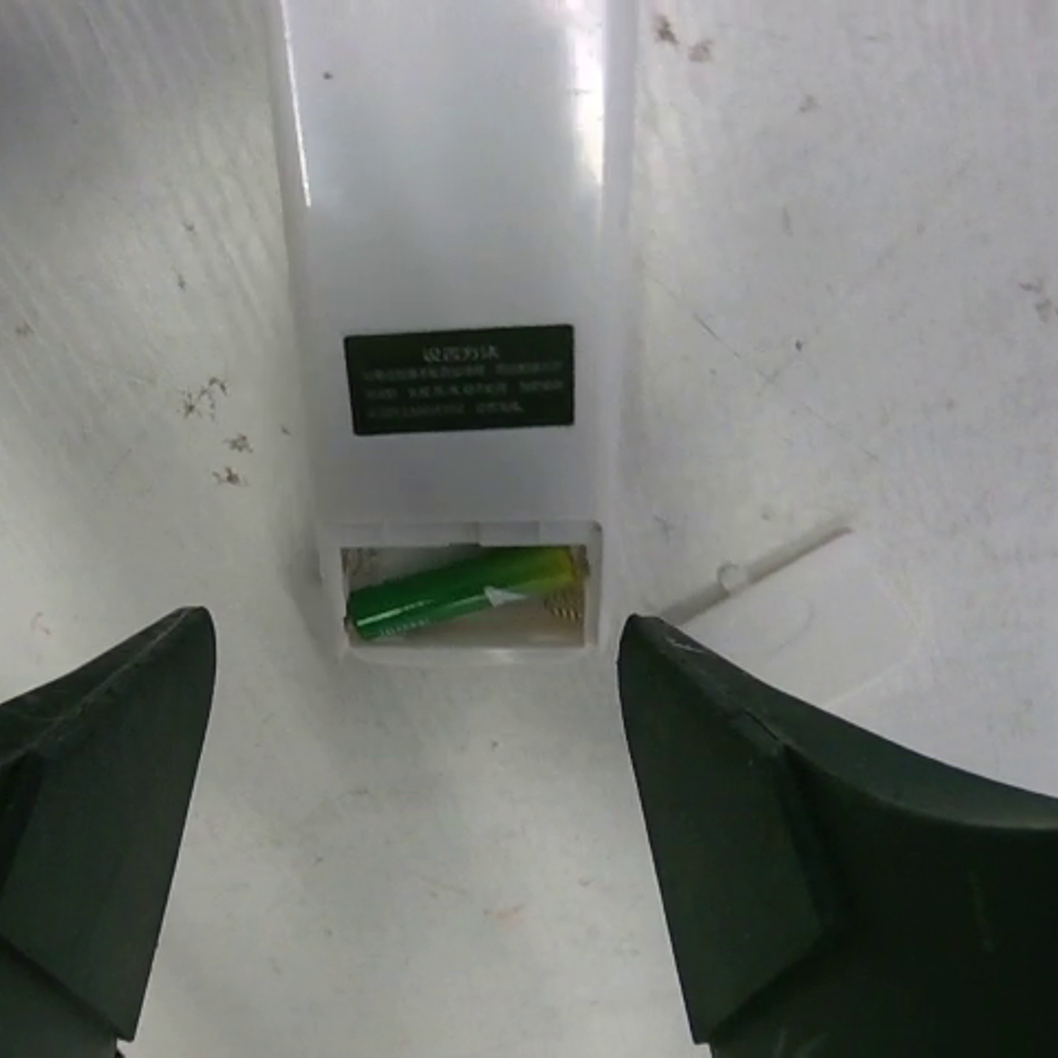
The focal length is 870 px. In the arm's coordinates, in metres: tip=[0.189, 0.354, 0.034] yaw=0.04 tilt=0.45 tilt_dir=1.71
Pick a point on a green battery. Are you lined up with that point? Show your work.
Green battery: at (505, 574)
Going straight down, the gripper lands at: (417, 594)
Offset right in the image ≈ 0.016 m
Offset up in the image ≈ 0.005 m
Image right, in the arm's axes = (cos(yaw), sin(yaw)) = (cos(0.04), sin(0.04)) = (0.999, 0.040)
Image up, in the arm's axes = (-sin(yaw), cos(yaw)) = (-0.040, 0.999)
Move = offset right · image right + offset up · image up = 0.016 · (0.999, 0.040) + 0.005 · (-0.040, 0.999) = (0.016, 0.006) m
New position = tip + move = (0.189, 0.354) + (0.016, 0.006) = (0.205, 0.360) m
Distance to move = √(0.016² + 0.006²) = 0.017 m
Lined up (within 0.02 m)? 0.017 < 0.02, so yes
